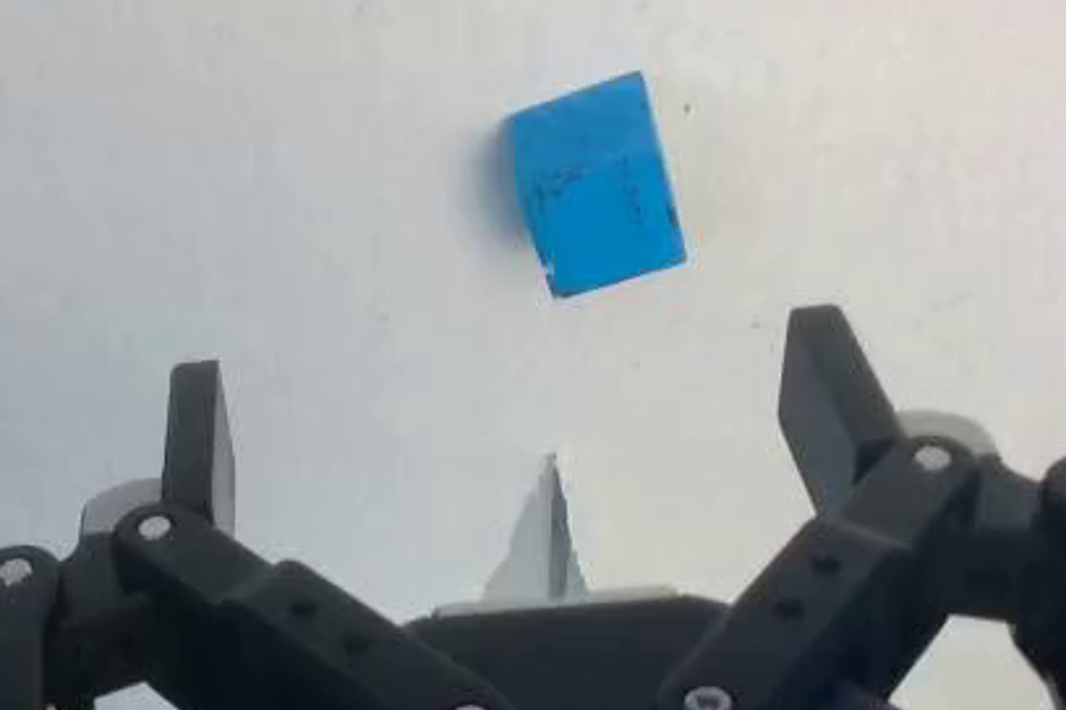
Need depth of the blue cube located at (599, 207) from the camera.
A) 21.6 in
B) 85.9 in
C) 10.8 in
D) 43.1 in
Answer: A
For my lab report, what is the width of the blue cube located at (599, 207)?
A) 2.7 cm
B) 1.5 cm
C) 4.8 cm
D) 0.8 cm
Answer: C
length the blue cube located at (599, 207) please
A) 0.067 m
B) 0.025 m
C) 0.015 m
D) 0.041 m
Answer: A
